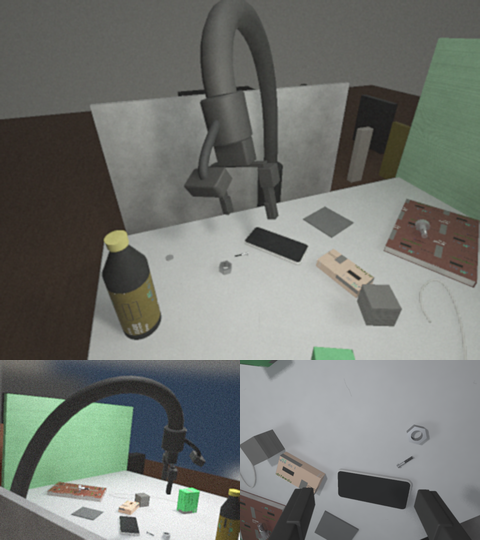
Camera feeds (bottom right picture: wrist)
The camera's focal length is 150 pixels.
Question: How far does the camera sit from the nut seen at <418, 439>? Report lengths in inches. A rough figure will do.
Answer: 10 inches

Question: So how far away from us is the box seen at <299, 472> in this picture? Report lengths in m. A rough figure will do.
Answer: 0.31 meters

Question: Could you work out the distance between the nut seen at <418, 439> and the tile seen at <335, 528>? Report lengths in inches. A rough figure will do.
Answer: 12 inches

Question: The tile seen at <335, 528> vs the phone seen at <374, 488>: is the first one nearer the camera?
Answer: nope

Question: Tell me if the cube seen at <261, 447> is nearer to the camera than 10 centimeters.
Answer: nope

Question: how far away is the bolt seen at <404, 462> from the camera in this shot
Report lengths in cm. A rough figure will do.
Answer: 27 centimeters

